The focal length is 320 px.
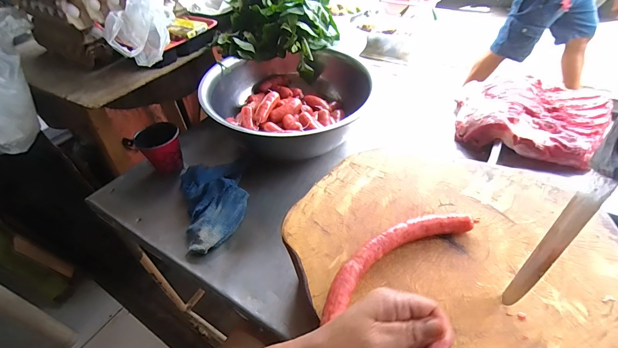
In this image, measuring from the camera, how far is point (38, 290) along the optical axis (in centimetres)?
111.3

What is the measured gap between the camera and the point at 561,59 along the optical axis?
5.703 feet

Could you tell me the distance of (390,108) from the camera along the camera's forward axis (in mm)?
801

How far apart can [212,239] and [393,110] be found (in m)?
0.524

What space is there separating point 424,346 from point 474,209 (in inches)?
11.05

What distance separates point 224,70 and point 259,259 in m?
0.455

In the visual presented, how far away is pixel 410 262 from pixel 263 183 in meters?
0.340

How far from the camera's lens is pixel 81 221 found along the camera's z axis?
45.20 inches

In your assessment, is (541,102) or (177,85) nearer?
(541,102)

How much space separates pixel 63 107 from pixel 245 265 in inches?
42.25

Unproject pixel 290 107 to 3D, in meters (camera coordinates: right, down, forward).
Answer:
(-0.040, -0.145, 0.707)

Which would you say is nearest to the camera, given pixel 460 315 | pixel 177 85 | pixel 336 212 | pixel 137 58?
pixel 460 315

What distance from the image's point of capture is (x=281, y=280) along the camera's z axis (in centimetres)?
50.8

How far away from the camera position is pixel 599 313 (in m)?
0.352

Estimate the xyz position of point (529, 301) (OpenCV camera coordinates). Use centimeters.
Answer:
(25.0, 14.5, 36.5)

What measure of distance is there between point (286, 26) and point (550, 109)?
59.7 centimetres

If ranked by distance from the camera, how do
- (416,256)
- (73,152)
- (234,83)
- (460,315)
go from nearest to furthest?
1. (460,315)
2. (416,256)
3. (234,83)
4. (73,152)

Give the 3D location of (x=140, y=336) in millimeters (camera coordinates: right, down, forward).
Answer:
(-577, 557, 1103)

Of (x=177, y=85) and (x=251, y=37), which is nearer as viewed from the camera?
(x=251, y=37)

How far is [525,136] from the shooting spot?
2.051ft

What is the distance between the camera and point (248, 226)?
58.0cm

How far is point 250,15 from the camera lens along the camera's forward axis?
2.626 feet

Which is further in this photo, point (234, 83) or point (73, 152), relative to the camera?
point (73, 152)
